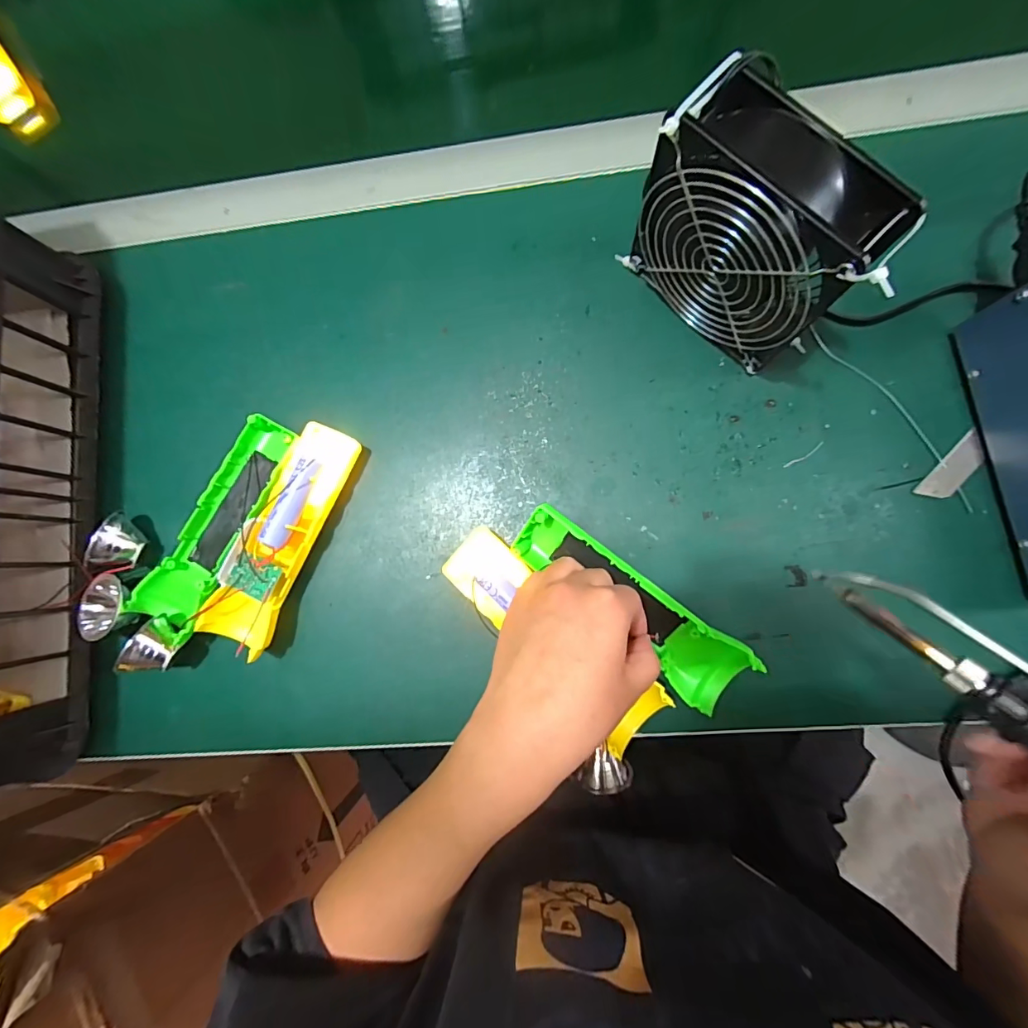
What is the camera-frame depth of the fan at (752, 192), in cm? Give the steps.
Opposite edges: (681, 103), (890, 296)
True size across the line of sight ~ 16.4 cm
Size in pixels = sqrt((890 - 681)**2 + (296 - 103)**2) = 284 px
Focal length ~ 460 px
Depth = focal length * true size / size in pixels = 460 * 16.4 / 284 = 26.6 cm
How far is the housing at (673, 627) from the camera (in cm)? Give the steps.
Opposite edges: (534, 508), (765, 673)
True size across the line of sight ~ 18.2 cm
Size in pixels = sqrt((765 - 534)**2 + (673 - 508)**2) = 284 px
Depth = focal length * true size / size in pixels = 460 * 18.2 / 284 = 29.5 cm
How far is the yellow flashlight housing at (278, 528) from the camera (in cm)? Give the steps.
Opposite edges: (330, 427), (229, 639)
True size across the line of sight ~ 16.6 cm
Size in pixels = sqrt((330 - 229)**2 + (639 - 427)**2) = 235 px
Depth = focal length * true size / size in pixels = 460 * 16.6 / 235 = 32.5 cm
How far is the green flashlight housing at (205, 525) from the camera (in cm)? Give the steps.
Opposite edges: (270, 419), (156, 619)
True size across the line of sight ~ 16.6 cm
Size in pixels = sqrt((270 - 156)**2 + (619 - 419)**2) = 230 px
Depth = focal length * true size / size in pixels = 460 * 16.6 / 230 = 33.2 cm
